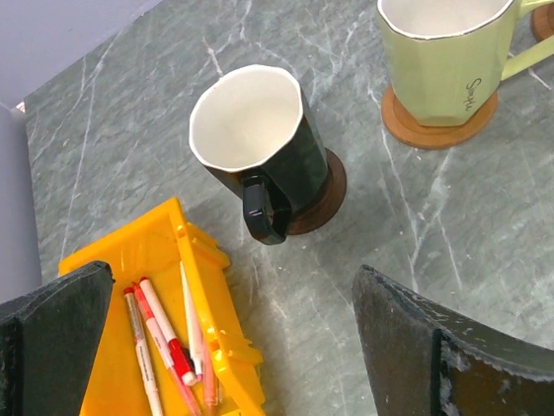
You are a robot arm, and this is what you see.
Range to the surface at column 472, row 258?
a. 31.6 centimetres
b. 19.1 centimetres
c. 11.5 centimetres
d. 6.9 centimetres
a. 31.6 centimetres
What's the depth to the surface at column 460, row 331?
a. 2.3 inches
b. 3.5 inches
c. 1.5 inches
b. 3.5 inches
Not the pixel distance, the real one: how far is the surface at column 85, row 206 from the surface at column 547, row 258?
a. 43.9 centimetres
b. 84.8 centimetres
a. 43.9 centimetres
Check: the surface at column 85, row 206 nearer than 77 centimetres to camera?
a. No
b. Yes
b. Yes
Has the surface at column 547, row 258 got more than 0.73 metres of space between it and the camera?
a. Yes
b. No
b. No
